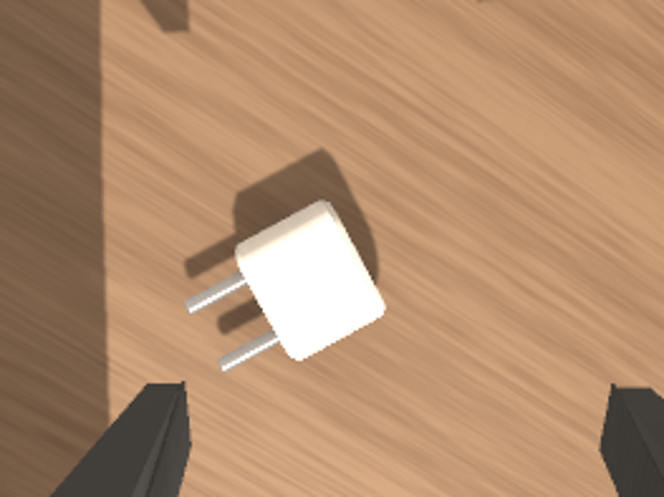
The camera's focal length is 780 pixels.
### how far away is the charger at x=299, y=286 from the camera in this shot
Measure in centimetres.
20.9

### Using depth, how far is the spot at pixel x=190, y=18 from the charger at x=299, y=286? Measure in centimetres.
8.0

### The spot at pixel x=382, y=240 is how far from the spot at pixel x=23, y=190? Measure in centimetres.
10.2

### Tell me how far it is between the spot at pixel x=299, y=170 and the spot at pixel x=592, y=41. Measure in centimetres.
9.4

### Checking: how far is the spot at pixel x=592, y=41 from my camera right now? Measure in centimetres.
22.7

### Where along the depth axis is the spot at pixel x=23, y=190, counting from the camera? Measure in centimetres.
21.7

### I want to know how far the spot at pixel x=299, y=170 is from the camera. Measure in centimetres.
22.4

